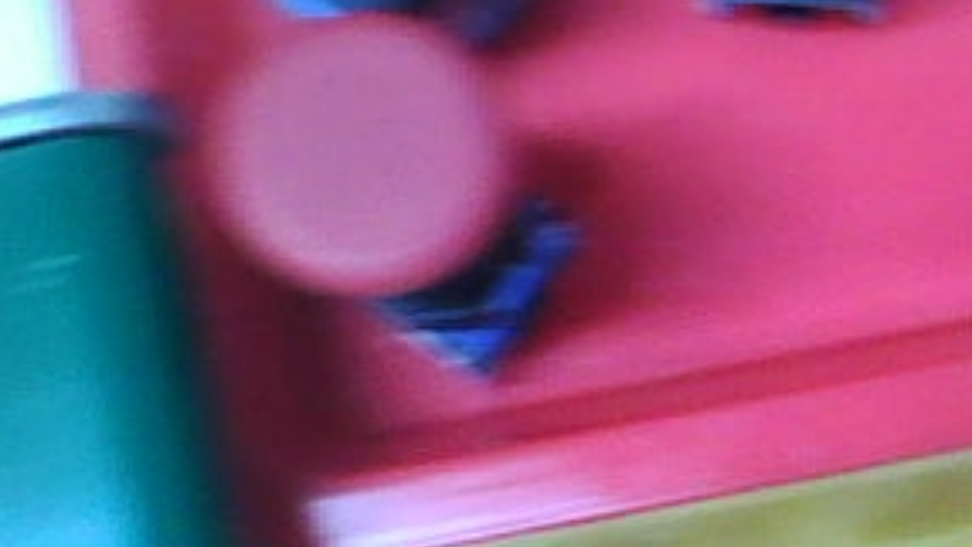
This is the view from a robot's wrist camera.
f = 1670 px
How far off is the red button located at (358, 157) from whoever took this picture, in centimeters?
21.7 centimeters.

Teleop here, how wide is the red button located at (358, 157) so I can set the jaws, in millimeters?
38 millimeters.

